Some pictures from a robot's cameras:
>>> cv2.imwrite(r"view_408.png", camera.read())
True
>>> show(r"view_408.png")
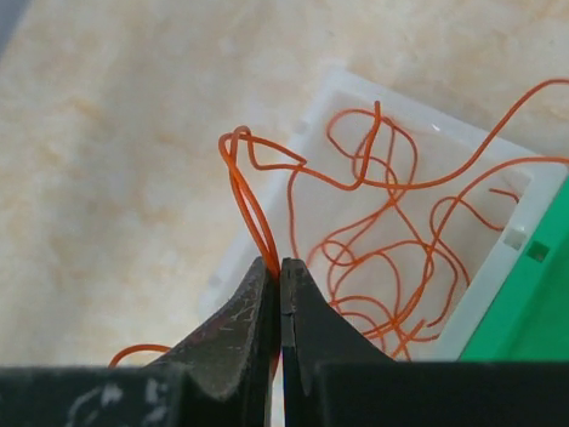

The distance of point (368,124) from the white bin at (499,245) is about 0.086 metres.
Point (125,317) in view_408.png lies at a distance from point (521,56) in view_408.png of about 0.319 metres.
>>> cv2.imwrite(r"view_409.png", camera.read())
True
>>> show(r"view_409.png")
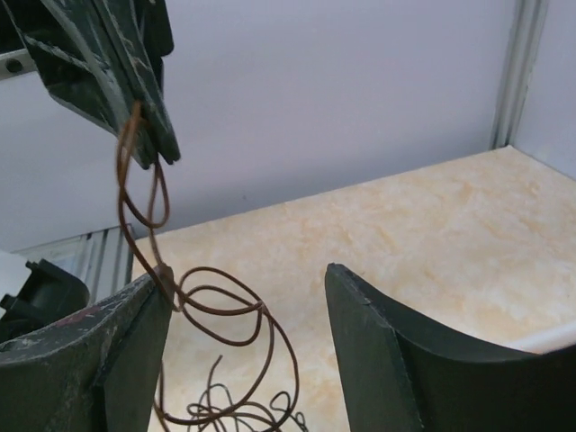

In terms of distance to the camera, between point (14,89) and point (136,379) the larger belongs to point (14,89).
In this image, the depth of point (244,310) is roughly 0.480 metres.
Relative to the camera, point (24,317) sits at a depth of 0.322 metres.
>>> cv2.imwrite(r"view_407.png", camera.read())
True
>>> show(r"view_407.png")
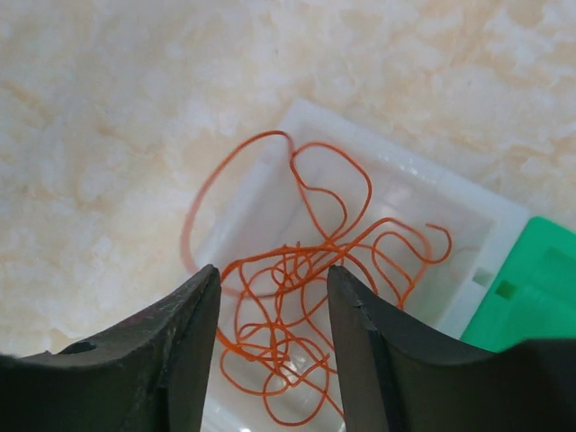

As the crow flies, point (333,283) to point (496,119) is 0.189 metres.
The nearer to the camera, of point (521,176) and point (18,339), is point (521,176).
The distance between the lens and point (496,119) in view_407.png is 0.252 metres.
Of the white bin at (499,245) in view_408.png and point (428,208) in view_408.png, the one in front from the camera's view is the white bin at (499,245) in view_408.png.
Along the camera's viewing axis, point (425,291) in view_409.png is 0.486 metres out.
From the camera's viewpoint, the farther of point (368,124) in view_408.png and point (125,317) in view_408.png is point (125,317) in view_408.png.
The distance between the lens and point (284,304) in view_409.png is 0.494 metres.
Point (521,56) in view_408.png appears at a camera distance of 0.292 metres.
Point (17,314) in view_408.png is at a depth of 0.446 metres.
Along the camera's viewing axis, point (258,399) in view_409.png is 0.394 metres out.
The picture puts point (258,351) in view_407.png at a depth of 0.246 metres.
